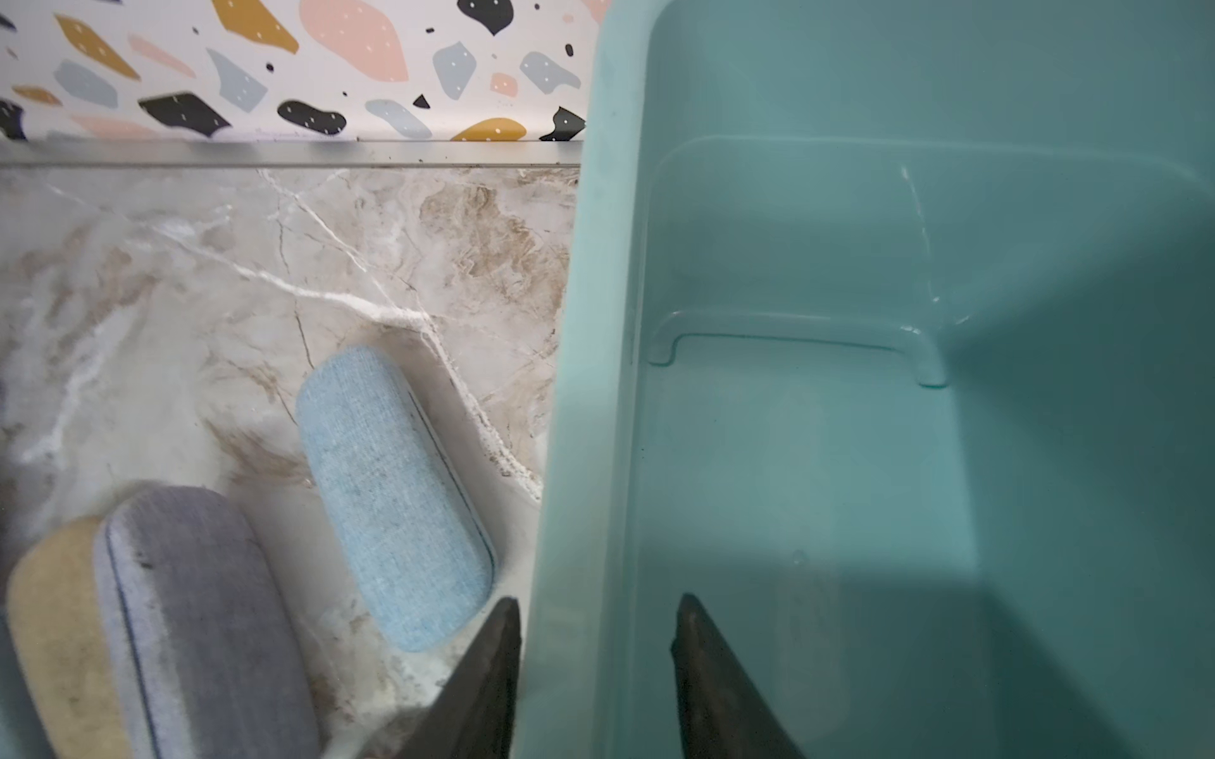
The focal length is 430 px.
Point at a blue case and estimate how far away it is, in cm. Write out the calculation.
Pixel: (395, 499)
Endpoints: (323, 362), (458, 631)
Span in the image = √((458 − 323)² + (631 − 362)²) = 301 px
Physical span ≈ 15.4 cm
Distance = focal length × physical span / span in the image = 430 × 15.4 / 301 = 22.0 cm
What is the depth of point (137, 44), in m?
0.277
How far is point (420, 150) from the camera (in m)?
0.318
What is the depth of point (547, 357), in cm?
26.7
